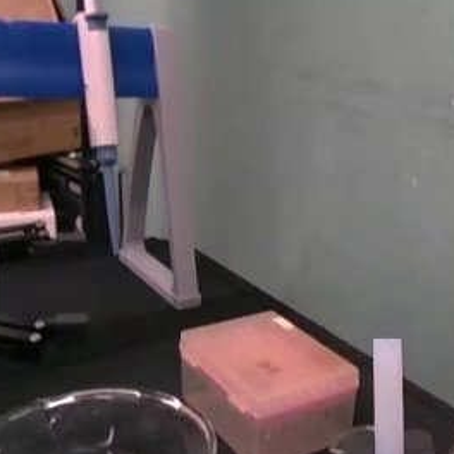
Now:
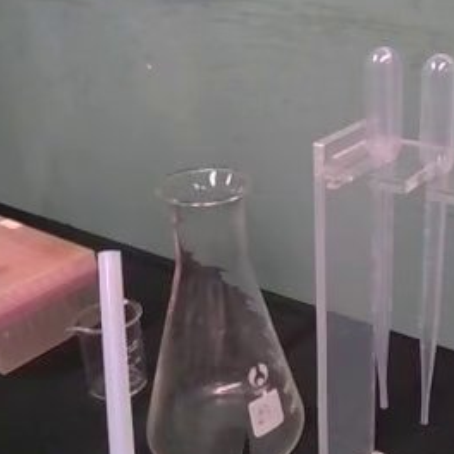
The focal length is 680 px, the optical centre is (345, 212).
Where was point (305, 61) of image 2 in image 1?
out of view
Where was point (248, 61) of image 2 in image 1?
out of view
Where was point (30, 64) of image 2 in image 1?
[304, 163]
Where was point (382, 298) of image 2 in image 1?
out of view
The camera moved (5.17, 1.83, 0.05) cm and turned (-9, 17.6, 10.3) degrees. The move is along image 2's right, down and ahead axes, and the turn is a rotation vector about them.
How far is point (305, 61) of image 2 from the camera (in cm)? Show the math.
In image 1: out of view, so can't triangulate
Depth by eye ≈ 75.7 cm
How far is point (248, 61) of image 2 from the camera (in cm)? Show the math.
In image 1: out of view, so can't triangulate
Depth by eye ≈ 80.0 cm
